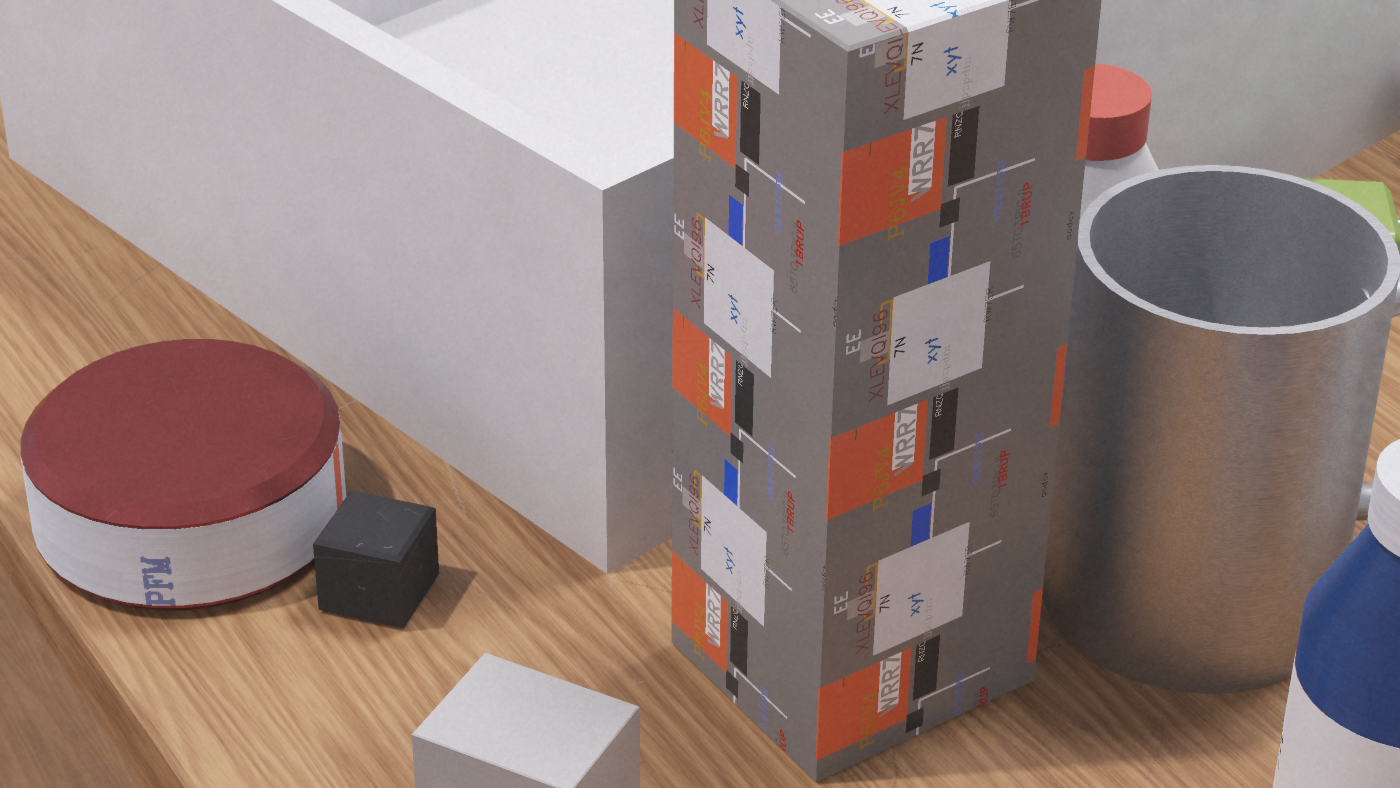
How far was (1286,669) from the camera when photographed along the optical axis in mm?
728

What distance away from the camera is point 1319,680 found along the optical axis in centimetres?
59.9

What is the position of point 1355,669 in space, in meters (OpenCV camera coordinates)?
(0.136, 0.057, 0.589)

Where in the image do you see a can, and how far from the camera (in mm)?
(183, 473), 740 mm

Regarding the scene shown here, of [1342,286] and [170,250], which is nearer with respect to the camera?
[1342,286]

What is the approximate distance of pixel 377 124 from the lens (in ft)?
2.496

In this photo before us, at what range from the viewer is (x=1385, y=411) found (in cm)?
82.9

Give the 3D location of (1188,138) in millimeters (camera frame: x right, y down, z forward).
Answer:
(150, -79, 874)

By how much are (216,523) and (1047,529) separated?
0.698 ft

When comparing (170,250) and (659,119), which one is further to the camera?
(659,119)

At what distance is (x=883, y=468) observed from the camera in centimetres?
65.2

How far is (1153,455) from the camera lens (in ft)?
2.263

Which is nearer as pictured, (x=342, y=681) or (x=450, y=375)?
(x=342, y=681)

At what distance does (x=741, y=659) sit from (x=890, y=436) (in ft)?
0.293

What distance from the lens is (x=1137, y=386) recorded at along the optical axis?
0.683 m

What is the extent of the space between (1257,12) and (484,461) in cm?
28.0

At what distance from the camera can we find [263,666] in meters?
0.731

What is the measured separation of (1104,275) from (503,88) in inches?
13.67
